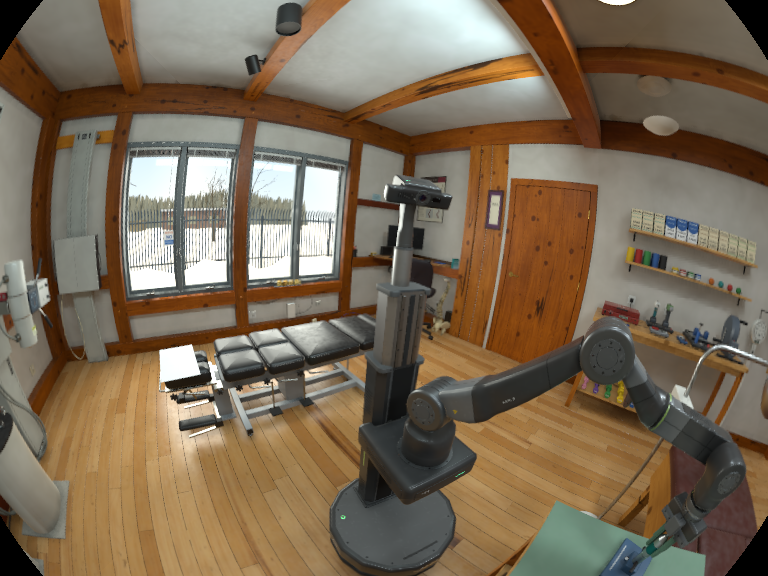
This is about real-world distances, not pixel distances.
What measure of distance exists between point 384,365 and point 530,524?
1342 mm

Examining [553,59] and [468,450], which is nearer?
[468,450]

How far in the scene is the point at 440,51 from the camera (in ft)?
4.850

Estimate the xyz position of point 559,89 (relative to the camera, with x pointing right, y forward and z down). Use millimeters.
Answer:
(1192, 1194, -1348)

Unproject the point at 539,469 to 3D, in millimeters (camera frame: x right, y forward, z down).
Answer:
(1042, 1301, 1216)

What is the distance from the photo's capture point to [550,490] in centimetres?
110.9

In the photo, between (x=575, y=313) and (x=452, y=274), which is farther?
(x=452, y=274)

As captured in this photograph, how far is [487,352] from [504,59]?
3091mm

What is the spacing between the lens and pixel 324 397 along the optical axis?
6.702ft

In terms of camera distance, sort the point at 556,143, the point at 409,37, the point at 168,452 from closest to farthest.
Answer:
the point at 168,452, the point at 409,37, the point at 556,143

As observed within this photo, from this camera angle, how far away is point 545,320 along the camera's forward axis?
8.447 feet

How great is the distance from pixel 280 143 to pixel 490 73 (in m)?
2.328

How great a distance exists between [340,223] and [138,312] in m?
2.727

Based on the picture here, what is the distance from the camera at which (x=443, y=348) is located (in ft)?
10.381

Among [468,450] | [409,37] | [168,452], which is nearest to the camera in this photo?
[468,450]

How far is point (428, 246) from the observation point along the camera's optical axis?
12.937ft

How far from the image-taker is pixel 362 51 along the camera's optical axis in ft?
5.159

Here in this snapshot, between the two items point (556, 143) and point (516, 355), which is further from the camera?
point (516, 355)

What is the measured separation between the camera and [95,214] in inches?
57.98

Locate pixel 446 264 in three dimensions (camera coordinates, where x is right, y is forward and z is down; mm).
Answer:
(871, 3672, -328)

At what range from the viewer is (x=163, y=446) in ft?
3.657

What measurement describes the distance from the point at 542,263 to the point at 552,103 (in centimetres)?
170.3

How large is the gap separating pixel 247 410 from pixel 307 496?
789 millimetres
